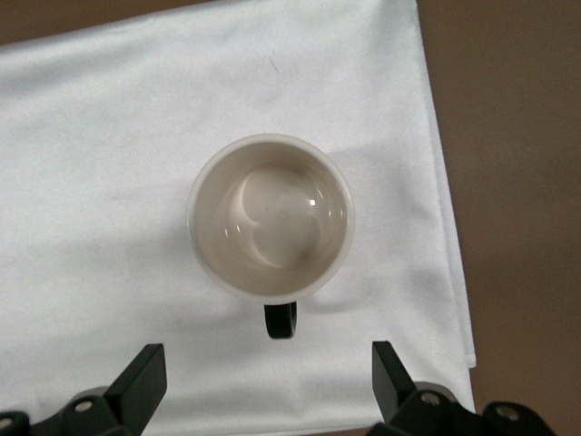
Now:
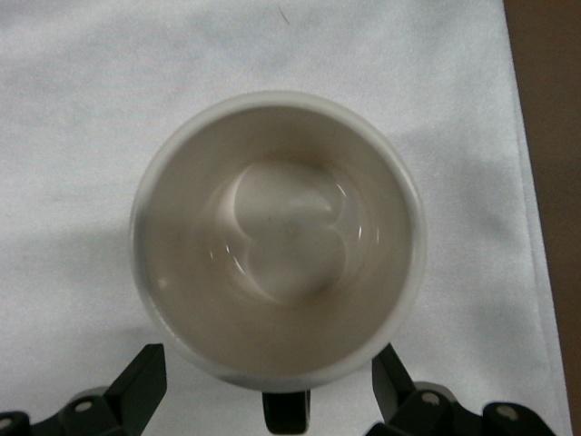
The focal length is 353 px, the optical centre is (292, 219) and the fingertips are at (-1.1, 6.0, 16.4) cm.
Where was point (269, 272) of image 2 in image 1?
[268, 245]
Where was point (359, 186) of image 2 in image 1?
[327, 185]
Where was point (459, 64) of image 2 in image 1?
[394, 100]
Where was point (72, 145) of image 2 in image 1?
[125, 159]
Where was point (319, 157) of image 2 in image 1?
[299, 165]
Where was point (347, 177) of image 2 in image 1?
[319, 178]
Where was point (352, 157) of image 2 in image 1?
[320, 166]
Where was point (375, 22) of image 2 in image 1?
[337, 70]
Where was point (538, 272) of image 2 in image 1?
[450, 240]
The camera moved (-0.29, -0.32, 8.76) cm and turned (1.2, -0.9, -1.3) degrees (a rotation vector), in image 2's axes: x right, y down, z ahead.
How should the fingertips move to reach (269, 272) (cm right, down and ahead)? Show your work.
Same point in image 1: (268, 245)
Lens distortion: small
Without the rotation = (268, 245) rotated by (-1.2, 0.9, 1.3) degrees = (273, 252)
Parallax in y = 252 - 272 = -20 px
Pixels from centre = 252 - 219 = 33 px
Depth = (focal length · move down - pixels from centre · move ahead) / parallax = (353 · (-0.32) - 33 · 8.76) / (-20) = (-112.96 - 289.08) / (-20) = -402.04 / (-20) = 20.1 cm
Right of the camera = (x - centre x) · depth / focal length = (269 - 292) · 20.1 / 353 = -1.3 cm
Down from the camera = (y - centre y) · depth / focal length = (272 - 219) · 20.1 / 353 = 3.0 cm
From the fingertips = (right, down, depth) - fingertips = (-1.3, 3.0, 20.1) - (-1.1, 6.0, 16.4) = (-0.2, -3.0, 3.7) cm
If I closed now, would that point be between the fingertips? no
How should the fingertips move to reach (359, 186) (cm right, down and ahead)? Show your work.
Same point in image 1: (327, 185)
Lens distortion: small
Without the rotation = (327, 185) rotated by (-1.2, 0.9, 1.3) degrees = (333, 193)
Parallax in x = 333 - 359 = -26 px
Pixels from centre = 333 - 292 = 41 px
Depth = (focal length · move right - pixels from centre · move ahead) / parallax = (353 · (-0.29) - 41 · 8.76) / (-26) = (-102.37 - 359.16) / (-26) = -461.53 / (-26) = 17.8 cm
Right of the camera = (x - centre x) · depth / focal length = (359 - 292) · 17.8 / 353 = 3.4 cm
Down from the camera = (y - centre y) · depth / focal length = (186 - 219) · 17.8 / 353 = -1.7 cm
From the fingertips = (right, down, depth) - fingertips = (3.4, -1.7, 17.8) - (-1.1, 6.0, 16.4) = (4.5, -7.7, 1.4) cm
If I closed now, would that point be between the fingertips? no
